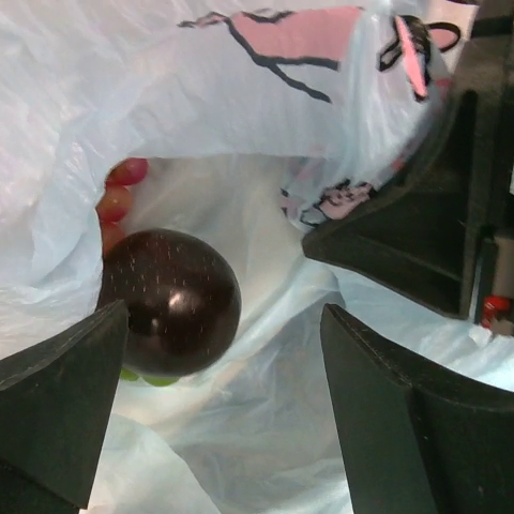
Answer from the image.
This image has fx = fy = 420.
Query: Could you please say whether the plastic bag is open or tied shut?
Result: It is open.
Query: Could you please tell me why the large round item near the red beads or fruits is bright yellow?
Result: The large round item is actually a very dark, nearly black brown, not bright yellow.
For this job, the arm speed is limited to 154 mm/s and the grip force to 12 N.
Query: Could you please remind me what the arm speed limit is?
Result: The arm speed is limited to 154 mm/s.
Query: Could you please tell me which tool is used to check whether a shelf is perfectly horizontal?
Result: A spirit level
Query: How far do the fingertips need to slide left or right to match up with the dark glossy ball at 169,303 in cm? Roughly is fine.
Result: Around 2 cm left.
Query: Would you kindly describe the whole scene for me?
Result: The view looks into a pale, crinkled plastic bag with pink and black printing on it. Inside are a shiny dark round object, a few small reddish round items and a bit of something green. Black gripper parts show at the bottom and right edges.
